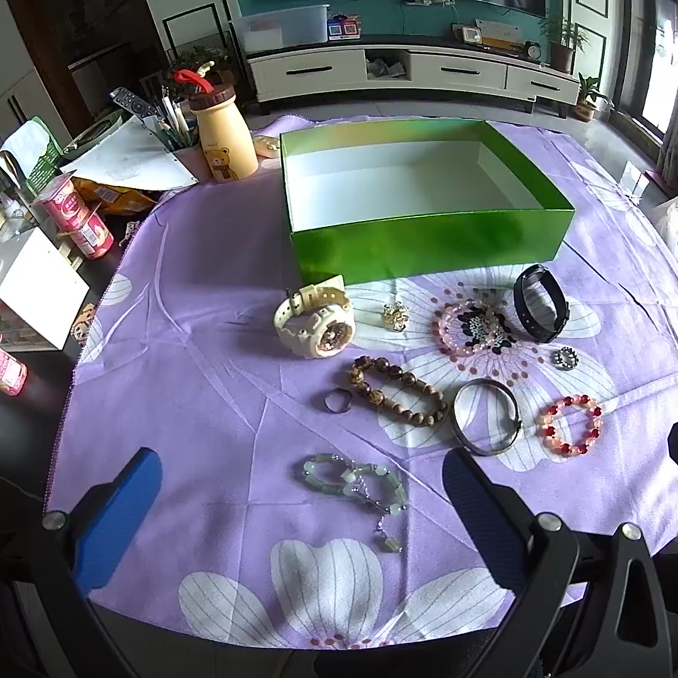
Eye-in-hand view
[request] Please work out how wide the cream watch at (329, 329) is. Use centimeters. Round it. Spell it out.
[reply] Six centimetres
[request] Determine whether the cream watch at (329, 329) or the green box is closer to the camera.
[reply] The cream watch
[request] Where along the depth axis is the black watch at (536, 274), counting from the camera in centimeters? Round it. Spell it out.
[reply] Twenty-six centimetres
